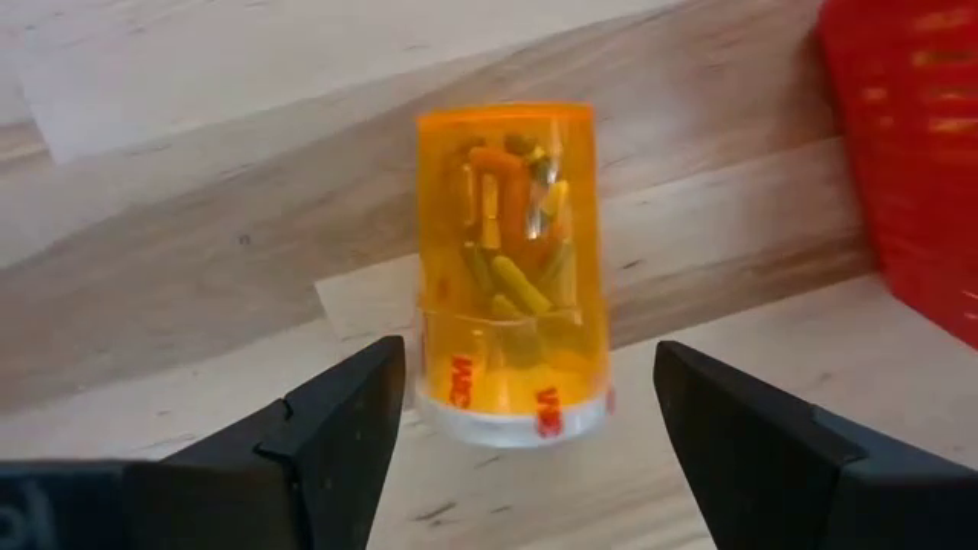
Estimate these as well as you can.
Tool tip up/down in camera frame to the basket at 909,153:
up
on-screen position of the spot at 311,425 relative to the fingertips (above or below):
below
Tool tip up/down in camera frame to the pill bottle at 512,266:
up
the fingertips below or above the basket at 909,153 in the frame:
below
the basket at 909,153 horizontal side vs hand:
right
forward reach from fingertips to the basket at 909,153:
1.9 cm
